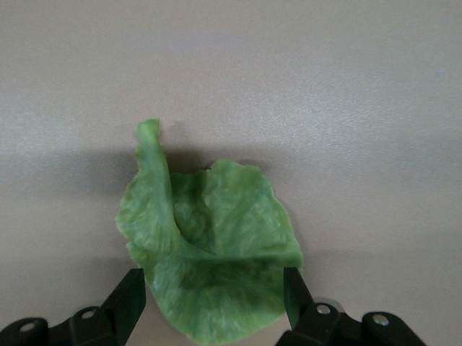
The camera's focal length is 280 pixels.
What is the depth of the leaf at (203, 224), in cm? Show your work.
Real span: about 13.9 cm
Edges: (146, 120), (260, 328)
Apparent span = sqrt((260 - 146)^2 + (328 - 120)^2) = 237 px
Distance from the camera = focal length * real span / apparent span = 280 * 13.9 / 237 = 16.4 cm
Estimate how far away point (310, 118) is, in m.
0.166
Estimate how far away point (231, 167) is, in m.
0.161
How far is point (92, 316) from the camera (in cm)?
10.6
